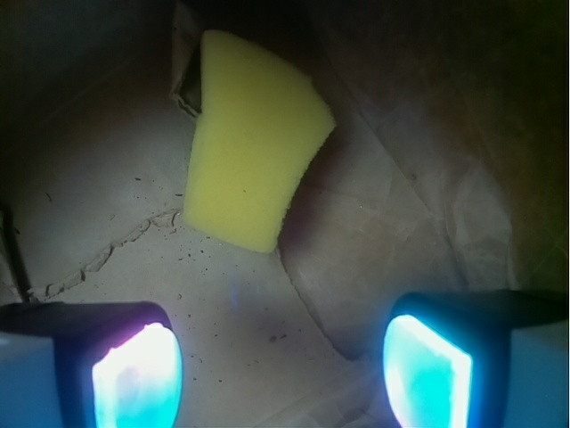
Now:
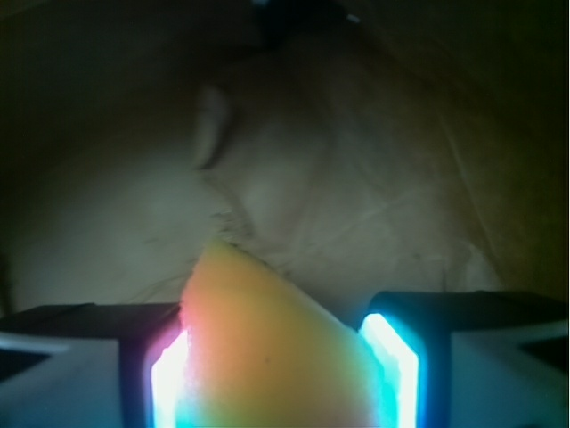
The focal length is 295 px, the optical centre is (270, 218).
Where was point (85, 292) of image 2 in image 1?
[56, 259]
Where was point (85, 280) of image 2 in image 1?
[55, 247]
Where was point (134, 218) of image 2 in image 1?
[93, 185]
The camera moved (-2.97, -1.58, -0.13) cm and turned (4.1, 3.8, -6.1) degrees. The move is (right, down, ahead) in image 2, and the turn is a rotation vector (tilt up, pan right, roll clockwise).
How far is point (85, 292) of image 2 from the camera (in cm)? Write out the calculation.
Match in image 1: (56, 259)
Lens distortion: too large to triangulate
Estimated depth ~ 12.6 cm
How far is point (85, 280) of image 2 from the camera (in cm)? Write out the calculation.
Match in image 1: (55, 247)
Lens distortion: too large to triangulate
Estimated depth ~ 12.7 cm
